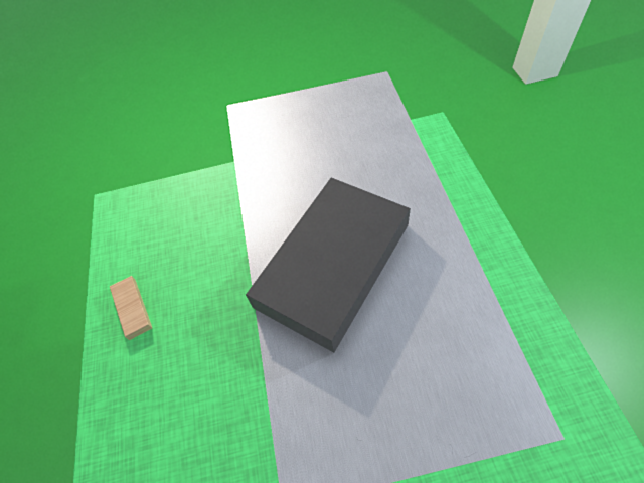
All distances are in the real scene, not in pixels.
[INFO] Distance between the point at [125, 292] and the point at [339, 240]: 12.3 in
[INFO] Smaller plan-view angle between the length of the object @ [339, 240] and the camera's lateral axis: 59°
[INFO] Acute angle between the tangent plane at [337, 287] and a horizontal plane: 0°
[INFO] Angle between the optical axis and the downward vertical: 33°
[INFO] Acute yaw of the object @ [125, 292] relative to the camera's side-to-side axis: 61°
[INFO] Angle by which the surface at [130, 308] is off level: 0°
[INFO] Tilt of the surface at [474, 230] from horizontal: 0°
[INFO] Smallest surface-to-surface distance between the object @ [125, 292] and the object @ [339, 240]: 5.5 in
